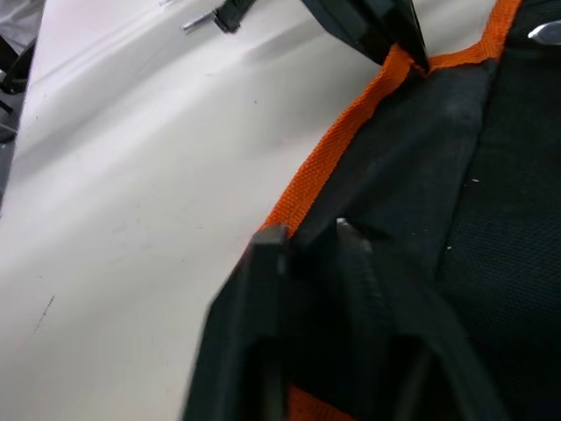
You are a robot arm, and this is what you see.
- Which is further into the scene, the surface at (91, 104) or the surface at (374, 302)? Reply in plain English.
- It would be the surface at (91, 104).
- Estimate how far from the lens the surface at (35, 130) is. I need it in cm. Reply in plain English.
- 24.7 centimeters.
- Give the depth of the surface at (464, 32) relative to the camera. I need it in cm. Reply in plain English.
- 14.3 centimeters.
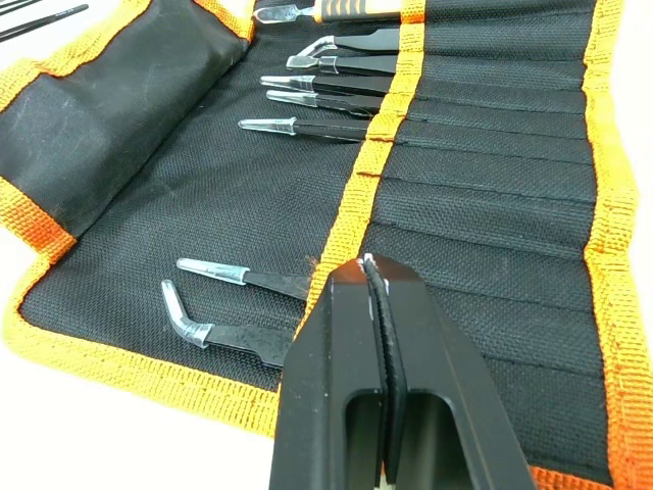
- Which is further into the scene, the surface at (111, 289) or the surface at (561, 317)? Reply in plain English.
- It would be the surface at (111, 289).
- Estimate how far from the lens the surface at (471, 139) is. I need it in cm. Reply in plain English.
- 13.1 centimeters.
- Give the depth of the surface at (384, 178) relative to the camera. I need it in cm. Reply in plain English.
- 12.4 centimeters.
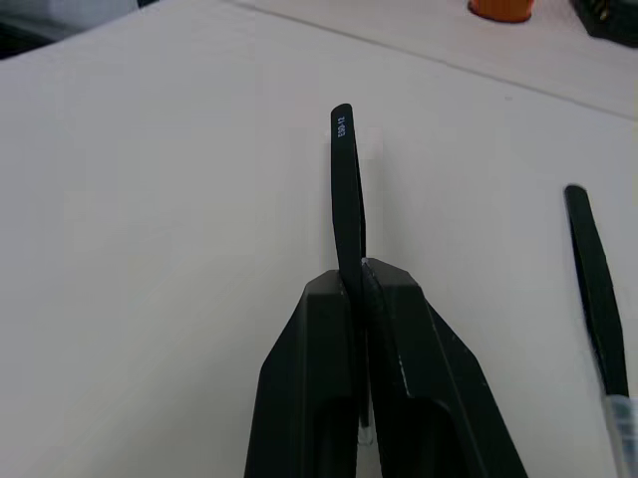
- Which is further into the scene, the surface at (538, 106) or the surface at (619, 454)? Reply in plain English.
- It would be the surface at (538, 106).
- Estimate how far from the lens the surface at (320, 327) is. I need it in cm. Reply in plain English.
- 6.8 centimeters.
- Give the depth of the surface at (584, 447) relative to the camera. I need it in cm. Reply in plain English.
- 9.9 centimeters.
